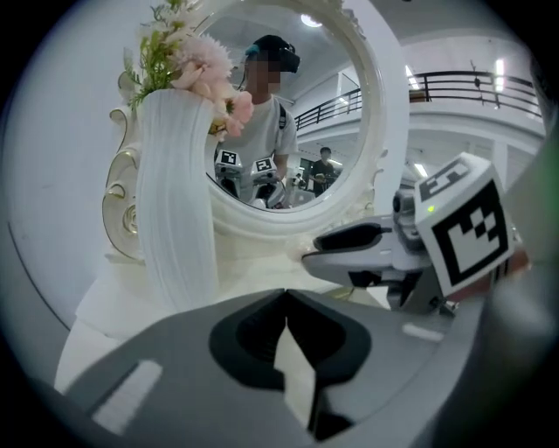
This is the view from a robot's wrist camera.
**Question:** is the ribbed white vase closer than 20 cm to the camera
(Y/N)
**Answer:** Y

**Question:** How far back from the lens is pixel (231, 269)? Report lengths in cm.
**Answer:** 22.4 cm

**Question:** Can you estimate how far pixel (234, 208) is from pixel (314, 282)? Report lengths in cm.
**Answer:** 19.8 cm

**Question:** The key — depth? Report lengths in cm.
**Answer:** not in the image

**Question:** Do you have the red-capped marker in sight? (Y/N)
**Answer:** N

